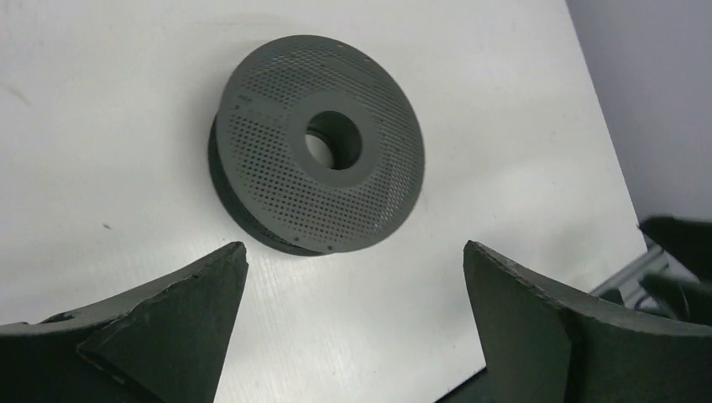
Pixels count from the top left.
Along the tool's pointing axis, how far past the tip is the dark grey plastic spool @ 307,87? 19.9 centimetres
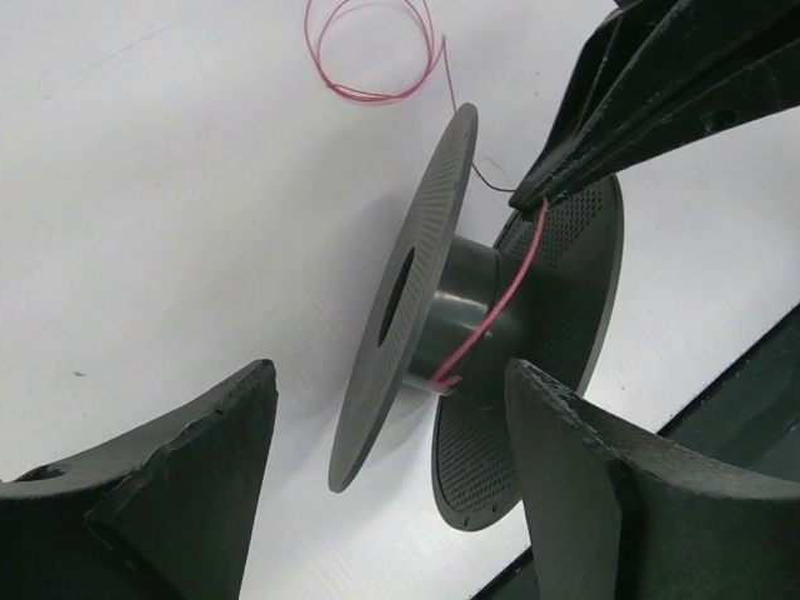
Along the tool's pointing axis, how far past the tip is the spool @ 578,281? 6.6 centimetres
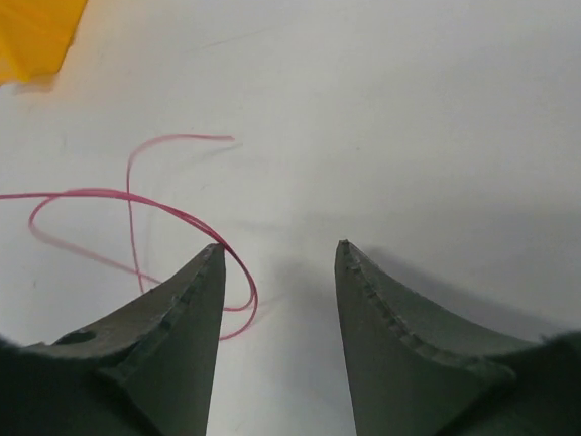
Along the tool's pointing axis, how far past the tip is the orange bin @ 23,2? 30.6 centimetres
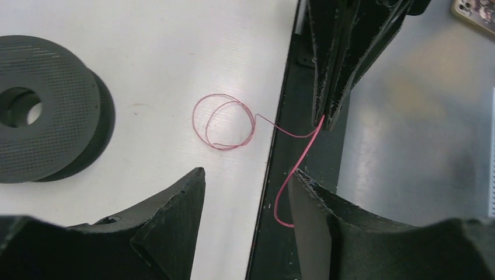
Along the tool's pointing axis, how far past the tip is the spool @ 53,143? 12.9 centimetres
